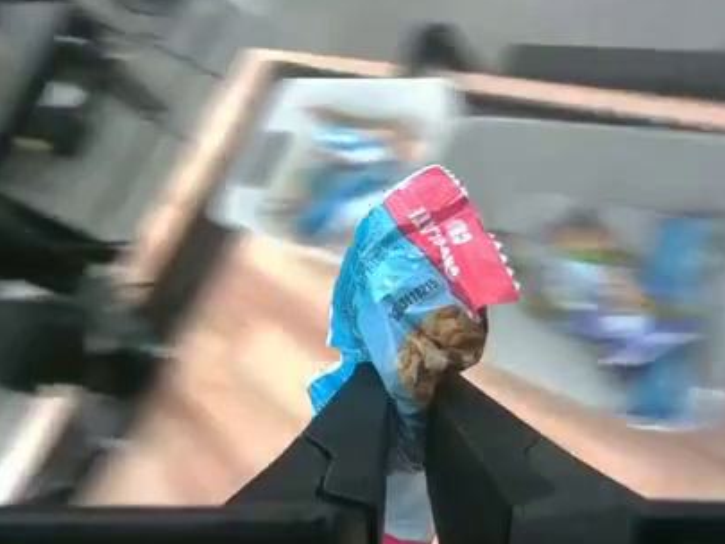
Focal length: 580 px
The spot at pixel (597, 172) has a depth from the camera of 35.1 centimetres.
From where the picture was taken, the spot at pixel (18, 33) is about 96.7 centimetres away.
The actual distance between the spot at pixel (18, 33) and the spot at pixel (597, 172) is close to 101.2 centimetres.
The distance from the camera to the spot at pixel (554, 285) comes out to 35.3 centimetres.
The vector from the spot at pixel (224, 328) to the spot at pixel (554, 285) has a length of 32.9 centimetres.
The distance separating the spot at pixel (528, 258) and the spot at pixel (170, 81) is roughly 287.6 centimetres.
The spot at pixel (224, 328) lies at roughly 56.1 centimetres from the camera.
